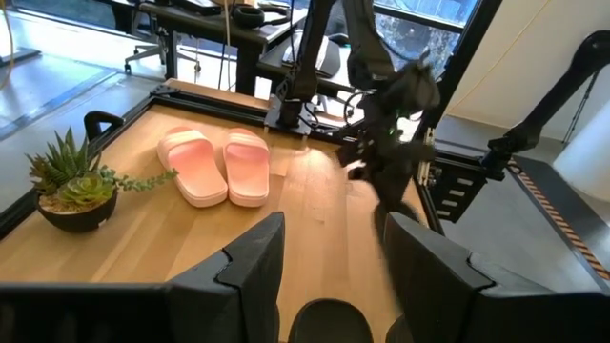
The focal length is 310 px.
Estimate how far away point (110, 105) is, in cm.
225.9
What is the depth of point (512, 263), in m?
1.788
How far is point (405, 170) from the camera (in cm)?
48.6
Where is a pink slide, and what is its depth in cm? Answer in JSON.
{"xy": [185, 149], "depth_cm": 61.7}
